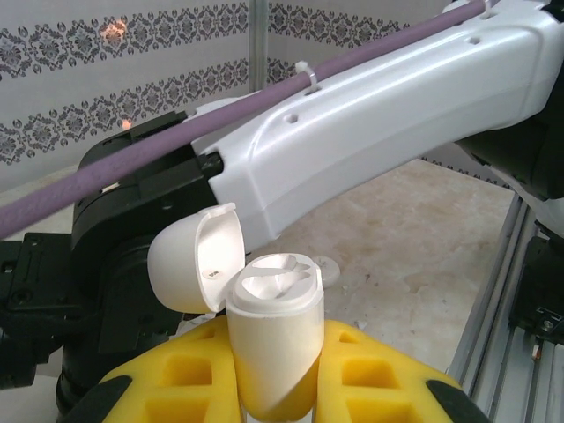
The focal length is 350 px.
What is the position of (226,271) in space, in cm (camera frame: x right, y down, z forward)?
(-1.2, 1.4, 8.5)

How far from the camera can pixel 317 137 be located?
145 millimetres

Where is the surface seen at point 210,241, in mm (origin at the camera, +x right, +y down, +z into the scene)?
(-16, 7, 83)

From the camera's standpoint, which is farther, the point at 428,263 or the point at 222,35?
the point at 222,35

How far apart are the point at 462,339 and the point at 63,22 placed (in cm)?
76.5

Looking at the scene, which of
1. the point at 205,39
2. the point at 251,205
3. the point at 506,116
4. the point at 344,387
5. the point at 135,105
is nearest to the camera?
the point at 344,387

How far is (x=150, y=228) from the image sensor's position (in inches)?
5.21

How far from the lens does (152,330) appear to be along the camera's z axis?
14.7cm

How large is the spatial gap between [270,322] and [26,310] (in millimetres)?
132

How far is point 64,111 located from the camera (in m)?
0.631

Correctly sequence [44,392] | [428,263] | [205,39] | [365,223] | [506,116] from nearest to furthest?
[506,116] < [44,392] < [428,263] < [365,223] < [205,39]

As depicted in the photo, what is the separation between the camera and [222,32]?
2.787 feet

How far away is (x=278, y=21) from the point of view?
88.4 cm

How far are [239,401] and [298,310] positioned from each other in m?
0.025

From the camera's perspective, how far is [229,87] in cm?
94.3

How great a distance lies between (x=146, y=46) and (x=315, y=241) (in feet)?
1.764

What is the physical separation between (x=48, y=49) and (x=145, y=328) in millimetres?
629

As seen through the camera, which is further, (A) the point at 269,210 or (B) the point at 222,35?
(B) the point at 222,35

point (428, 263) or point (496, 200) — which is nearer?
point (428, 263)

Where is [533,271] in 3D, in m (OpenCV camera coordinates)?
(0.350, 0.078, 0.465)

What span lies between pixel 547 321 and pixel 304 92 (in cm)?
43.5

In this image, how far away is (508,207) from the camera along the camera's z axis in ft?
2.027

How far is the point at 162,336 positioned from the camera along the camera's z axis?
16.3 cm
